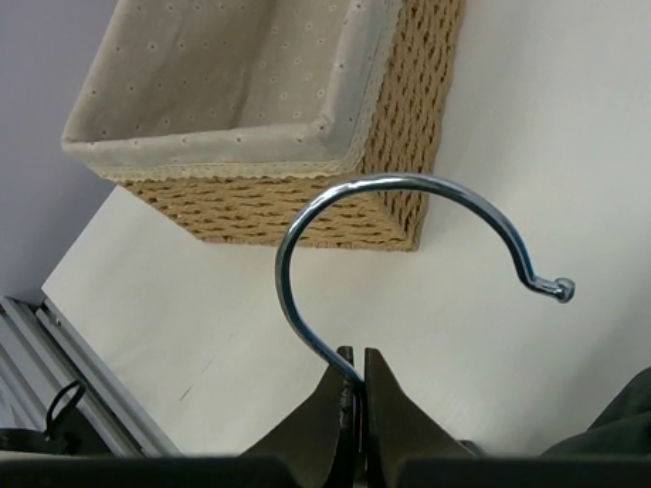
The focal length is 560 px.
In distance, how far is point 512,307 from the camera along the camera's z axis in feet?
1.41

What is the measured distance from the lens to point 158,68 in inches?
20.91

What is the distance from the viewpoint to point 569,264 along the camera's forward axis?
42.2 cm

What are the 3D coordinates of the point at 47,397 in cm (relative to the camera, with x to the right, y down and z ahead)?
(-30.7, 17.1, 62.2)

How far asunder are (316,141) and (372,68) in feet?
0.25

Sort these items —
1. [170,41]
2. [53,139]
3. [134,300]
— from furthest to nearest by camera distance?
[53,139] > [134,300] > [170,41]

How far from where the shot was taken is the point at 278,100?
0.62 m

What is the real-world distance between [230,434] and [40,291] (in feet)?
1.25

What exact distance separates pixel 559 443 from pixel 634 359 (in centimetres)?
8.1

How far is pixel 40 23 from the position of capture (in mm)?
614

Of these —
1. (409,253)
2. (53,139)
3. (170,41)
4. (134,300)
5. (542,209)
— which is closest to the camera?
(542,209)

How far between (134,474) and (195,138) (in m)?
0.38

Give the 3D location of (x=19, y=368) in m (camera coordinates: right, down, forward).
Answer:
(-0.358, 0.146, 0.662)

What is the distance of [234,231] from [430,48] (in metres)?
0.25

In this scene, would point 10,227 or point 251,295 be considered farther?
point 10,227

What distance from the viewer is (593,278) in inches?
16.09

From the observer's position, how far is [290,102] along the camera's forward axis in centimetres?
61.6

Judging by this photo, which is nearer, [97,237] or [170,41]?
[170,41]

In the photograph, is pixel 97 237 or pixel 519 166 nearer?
pixel 519 166

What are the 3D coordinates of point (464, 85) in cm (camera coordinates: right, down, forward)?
(13.3, -15.0, 53.4)

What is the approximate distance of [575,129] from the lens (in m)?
0.47

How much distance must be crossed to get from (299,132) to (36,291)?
54.3cm

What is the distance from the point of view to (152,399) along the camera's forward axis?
0.56m
